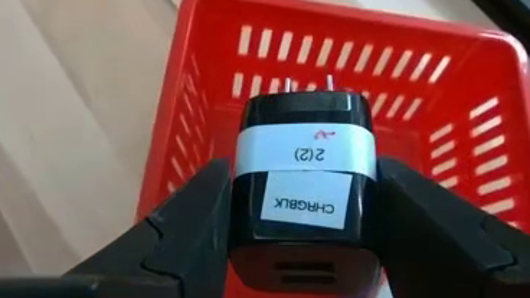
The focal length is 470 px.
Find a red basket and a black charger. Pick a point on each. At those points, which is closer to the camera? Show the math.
Red basket: at (435, 71), depth ≈ 16.9 cm
Black charger: at (304, 183), depth ≈ 9.4 cm
Compare the depths: 9.4 < 16.9
Closer: black charger
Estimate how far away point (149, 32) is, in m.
0.20
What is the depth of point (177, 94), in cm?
13.5
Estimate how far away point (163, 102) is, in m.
0.13
